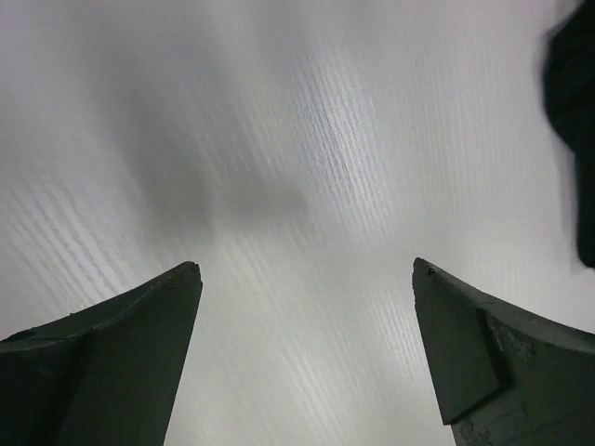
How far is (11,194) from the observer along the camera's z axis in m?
0.139

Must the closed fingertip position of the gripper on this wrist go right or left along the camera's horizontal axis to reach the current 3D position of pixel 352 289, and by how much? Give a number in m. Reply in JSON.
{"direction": "right", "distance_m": 0.028}

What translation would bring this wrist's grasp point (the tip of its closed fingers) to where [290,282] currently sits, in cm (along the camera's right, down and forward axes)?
(-0.7, 1.3, 4.6)

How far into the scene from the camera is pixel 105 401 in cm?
8.0

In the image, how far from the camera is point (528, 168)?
0.224 meters

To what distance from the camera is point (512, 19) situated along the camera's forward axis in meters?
0.184

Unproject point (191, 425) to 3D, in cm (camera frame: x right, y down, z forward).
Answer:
(-6.3, 11.6, 20.7)

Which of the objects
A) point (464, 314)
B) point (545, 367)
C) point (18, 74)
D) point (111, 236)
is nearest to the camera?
point (545, 367)

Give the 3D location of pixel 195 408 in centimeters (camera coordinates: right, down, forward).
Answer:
(-6.0, 10.4, 20.3)

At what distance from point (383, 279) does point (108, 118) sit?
0.535ft

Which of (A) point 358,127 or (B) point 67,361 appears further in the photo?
(A) point 358,127

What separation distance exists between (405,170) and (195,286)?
123 millimetres

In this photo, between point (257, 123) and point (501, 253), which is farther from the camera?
point (501, 253)

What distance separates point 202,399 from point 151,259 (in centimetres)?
9.1

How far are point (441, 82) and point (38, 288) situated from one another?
211 millimetres

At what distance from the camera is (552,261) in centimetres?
26.5

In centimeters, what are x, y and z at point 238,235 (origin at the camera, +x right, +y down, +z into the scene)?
(-3.1, 0.6, 17.6)

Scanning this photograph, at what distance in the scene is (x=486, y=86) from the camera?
0.193 m

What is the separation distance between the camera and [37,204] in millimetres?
143

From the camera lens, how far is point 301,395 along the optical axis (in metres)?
0.227

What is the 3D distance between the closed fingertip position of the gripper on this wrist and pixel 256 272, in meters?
0.045

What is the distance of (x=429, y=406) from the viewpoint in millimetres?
277

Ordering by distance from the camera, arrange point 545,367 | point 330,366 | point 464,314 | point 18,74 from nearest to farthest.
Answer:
point 545,367 → point 464,314 → point 18,74 → point 330,366

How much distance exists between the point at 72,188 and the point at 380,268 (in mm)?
159

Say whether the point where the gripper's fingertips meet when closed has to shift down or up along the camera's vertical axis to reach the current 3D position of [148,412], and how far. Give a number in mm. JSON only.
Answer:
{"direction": "down", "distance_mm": 34}

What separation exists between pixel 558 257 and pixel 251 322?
0.229 m
